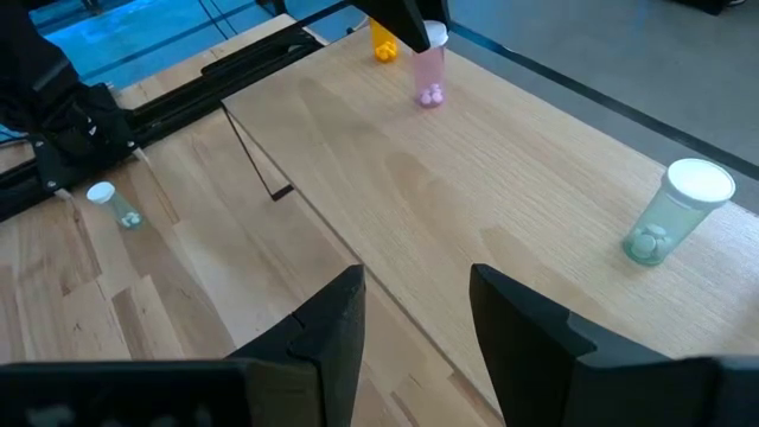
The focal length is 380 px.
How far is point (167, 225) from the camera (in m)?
0.46
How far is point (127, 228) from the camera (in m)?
0.47
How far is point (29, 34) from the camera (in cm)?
42.0
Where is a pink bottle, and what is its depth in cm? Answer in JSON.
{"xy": [428, 61], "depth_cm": 29.6}
